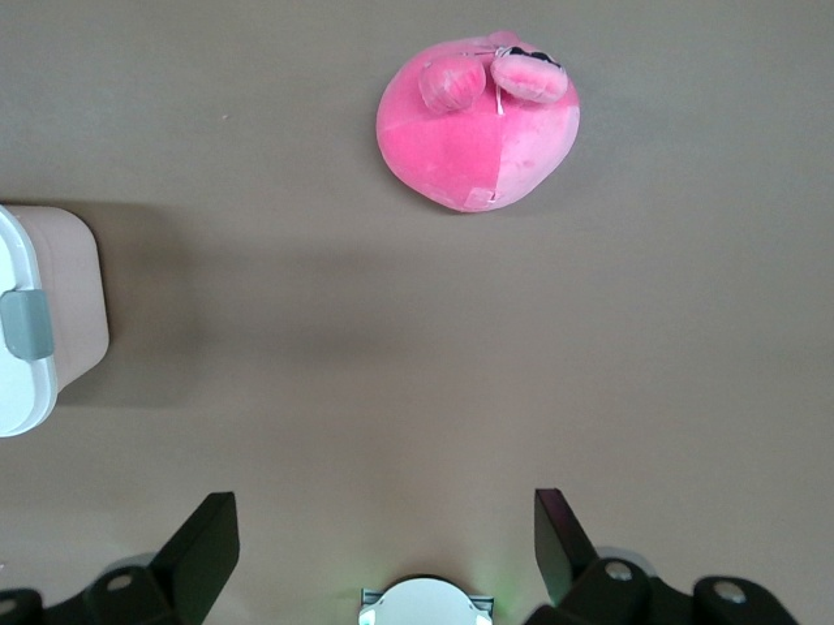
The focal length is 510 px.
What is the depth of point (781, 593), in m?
0.693
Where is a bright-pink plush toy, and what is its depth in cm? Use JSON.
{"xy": [478, 113], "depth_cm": 40.4}
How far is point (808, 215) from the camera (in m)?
0.556
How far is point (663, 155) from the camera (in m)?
0.545
